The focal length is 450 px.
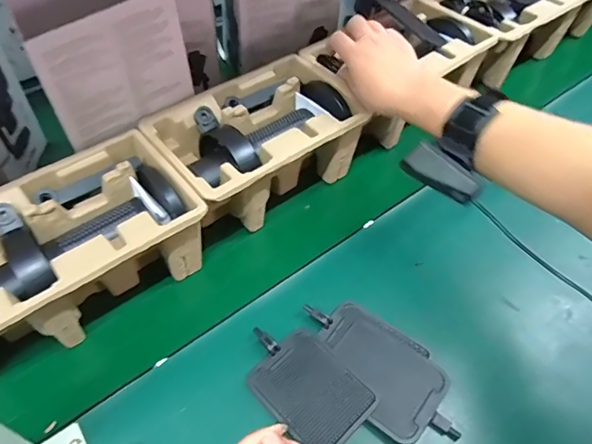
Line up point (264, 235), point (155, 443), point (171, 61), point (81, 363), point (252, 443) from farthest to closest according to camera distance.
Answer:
point (264, 235) → point (171, 61) → point (81, 363) → point (155, 443) → point (252, 443)

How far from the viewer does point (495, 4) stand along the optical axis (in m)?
0.67

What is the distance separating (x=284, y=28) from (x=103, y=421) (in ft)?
1.73

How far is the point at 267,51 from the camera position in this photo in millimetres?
645

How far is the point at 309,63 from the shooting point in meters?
0.57

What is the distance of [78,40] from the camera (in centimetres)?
39.5

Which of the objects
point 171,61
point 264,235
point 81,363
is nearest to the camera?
point 81,363

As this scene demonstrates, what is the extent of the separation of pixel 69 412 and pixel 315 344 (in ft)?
0.78

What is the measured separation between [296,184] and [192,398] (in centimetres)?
27.9

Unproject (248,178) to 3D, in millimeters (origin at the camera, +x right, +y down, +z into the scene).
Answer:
(-46, -43, 440)

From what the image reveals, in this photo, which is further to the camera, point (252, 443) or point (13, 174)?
point (13, 174)

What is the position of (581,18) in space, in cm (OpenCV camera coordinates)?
(46.5, -33.4, 78.4)

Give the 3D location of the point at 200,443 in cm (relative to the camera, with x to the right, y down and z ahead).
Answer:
(-8.6, 19.9, 40.3)

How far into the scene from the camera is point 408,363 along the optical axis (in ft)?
1.39

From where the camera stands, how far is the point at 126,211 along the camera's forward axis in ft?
1.44

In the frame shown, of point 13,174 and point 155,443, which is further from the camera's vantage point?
point 13,174

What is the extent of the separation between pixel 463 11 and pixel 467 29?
0.04 meters

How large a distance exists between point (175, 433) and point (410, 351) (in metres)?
0.23

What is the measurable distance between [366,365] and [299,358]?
0.06 m

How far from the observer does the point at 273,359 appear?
0.43m

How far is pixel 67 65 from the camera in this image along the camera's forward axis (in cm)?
40.0

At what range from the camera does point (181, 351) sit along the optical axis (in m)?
0.45

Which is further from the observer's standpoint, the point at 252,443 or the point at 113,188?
the point at 113,188
